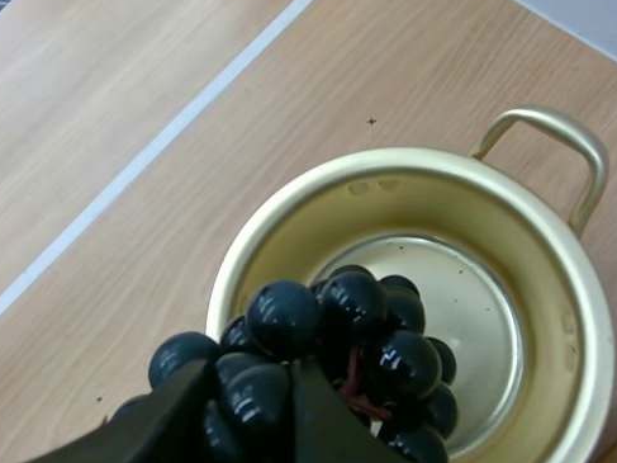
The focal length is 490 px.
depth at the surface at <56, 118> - 372 millimetres
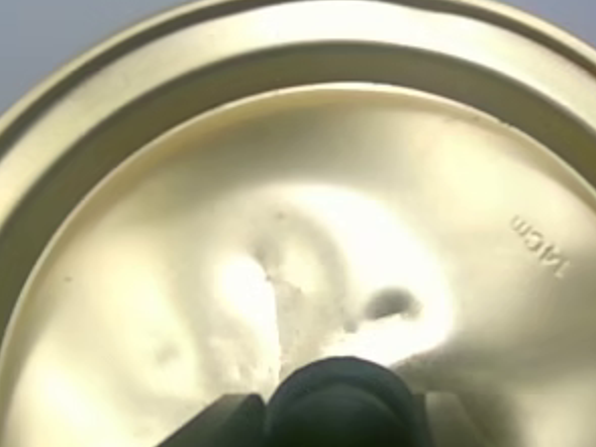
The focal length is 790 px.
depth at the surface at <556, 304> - 140 millimetres
